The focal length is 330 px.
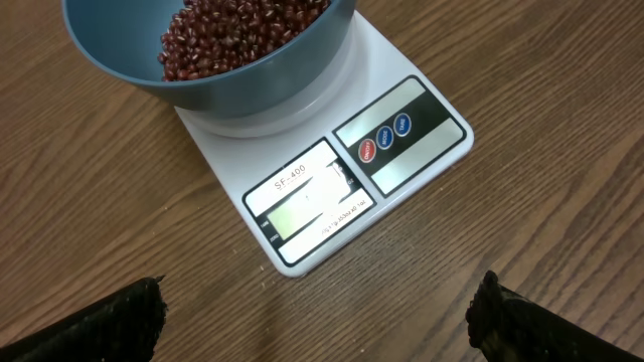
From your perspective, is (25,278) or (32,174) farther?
(32,174)

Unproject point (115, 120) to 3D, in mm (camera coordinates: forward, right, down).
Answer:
(271, -174, -52)

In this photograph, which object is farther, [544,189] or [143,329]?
[544,189]

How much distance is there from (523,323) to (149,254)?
9.06 inches

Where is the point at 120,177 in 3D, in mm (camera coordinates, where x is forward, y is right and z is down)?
(253, -158, -4)

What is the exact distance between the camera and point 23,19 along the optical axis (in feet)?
1.081

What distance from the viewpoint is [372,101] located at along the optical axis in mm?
217

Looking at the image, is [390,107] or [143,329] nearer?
[143,329]

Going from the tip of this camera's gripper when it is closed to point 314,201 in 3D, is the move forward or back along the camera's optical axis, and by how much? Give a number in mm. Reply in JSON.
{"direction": "forward", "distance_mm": 110}

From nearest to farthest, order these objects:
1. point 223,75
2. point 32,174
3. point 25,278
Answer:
1. point 223,75
2. point 25,278
3. point 32,174

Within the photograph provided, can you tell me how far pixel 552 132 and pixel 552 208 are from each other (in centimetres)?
5.3

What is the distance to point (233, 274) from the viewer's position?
8.51 inches

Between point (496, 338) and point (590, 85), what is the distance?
0.717ft

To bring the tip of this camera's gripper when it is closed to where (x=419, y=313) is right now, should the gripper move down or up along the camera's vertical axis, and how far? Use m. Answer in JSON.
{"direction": "down", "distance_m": 0.044}

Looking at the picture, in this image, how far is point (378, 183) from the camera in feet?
0.670

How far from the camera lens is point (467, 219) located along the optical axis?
0.205 metres

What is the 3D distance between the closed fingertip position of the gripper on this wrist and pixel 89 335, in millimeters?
55

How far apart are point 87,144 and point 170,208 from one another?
0.336 ft

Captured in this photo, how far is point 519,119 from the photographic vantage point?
0.722ft

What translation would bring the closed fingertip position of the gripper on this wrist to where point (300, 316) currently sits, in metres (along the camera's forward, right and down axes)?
(0.107, -0.013, 0.050)

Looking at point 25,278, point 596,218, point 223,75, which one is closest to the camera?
point 223,75

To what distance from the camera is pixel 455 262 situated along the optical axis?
0.199m

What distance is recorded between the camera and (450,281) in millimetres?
196

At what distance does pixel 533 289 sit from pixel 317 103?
0.564 ft

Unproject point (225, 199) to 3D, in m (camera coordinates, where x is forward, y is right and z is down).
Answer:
(0.234, -0.070, 0.013)

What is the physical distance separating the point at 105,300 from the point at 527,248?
0.694 feet

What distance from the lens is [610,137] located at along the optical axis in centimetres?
20.8
